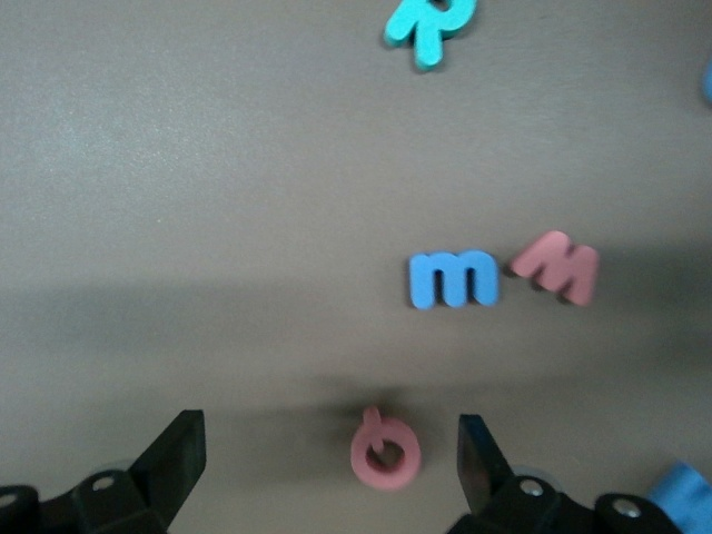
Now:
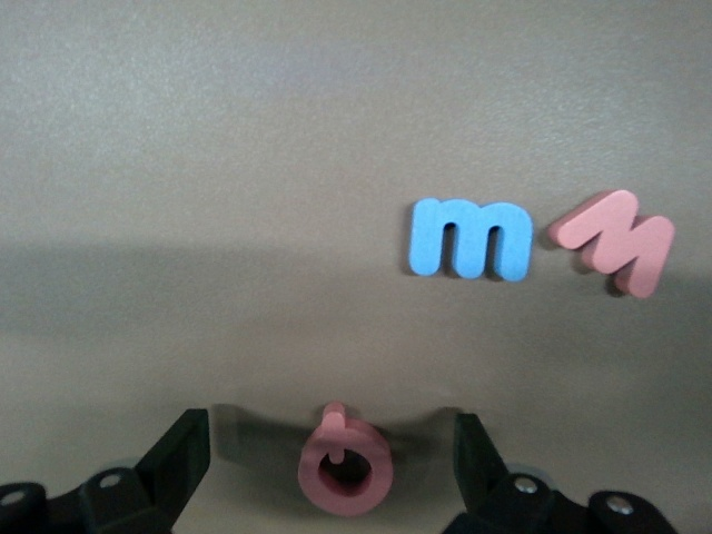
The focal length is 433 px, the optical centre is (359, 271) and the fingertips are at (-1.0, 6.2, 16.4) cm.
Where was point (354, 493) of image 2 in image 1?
[394, 470]
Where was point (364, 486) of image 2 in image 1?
[400, 465]
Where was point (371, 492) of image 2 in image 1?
[406, 469]
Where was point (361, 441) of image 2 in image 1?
[394, 432]
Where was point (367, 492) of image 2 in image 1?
[404, 469]
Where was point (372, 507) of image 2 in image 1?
[408, 479]
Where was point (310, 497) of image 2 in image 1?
[360, 477]
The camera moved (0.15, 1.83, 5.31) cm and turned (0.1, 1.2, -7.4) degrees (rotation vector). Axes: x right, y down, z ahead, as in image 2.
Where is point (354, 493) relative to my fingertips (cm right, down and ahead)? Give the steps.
Same point in image 1: (394, 470)
Lens distortion: small
Corrected for the turn = (394, 470) rotated by (-0.1, -1.2, 7.4) degrees = (359, 473)
Disparity in y = 473 - 493 = -20 px
Pixels from centre = 473 - 271 = 202 px
Depth = (focal length * move down - pixels from centre * move ahead) / disparity = (433 * 1.83 - 202 * 5.31) / (-20) = (792.39 - 1072.62) / (-20) = -280.23 / (-20) = 14.0 cm
Right of the camera = (x - centre x) * depth / focal length = (354 - 359) * 14.0 / 433 = -0.2 cm
Down from the camera = (y - centre y) * depth / focal length = (493 - 271) * 14.0 / 433 = 7.2 cm
From the fingertips = (right, down, depth) - fingertips = (-0.2, 7.2, 14.0) - (-1.0, 6.2, 16.4) = (0.8, 1.0, -2.4) cm
Is that point where the fingertips would close? maybe
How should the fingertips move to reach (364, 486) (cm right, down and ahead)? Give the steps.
Same point in image 1: (400, 465)
Lens distortion: small
Corrected for the turn = (400, 465) rotated by (-0.1, -1.2, 7.4) degrees = (366, 469)
Disparity in y = 469 - 486 = -17 px
Pixels from centre = 469 - 271 = 198 px
Depth = (focal length * move down - pixels from centre * move ahead) / disparity = (433 * 1.83 - 198 * 5.31) / (-17) = (792.39 - 1051.38) / (-17) = -258.99 / (-17) = 15.2 cm
Right of the camera = (x - centre x) * depth / focal length = (364 - 359) * 15.2 / 433 = 0.2 cm
Down from the camera = (y - centre y) * depth / focal length = (486 - 271) * 15.2 / 433 = 7.5 cm
From the fingertips = (right, down, depth) - fingertips = (0.2, 7.5, 15.2) - (-1.0, 6.2, 16.4) = (1.2, 1.3, -1.2) cm
Is that point where the fingertips would close? maybe
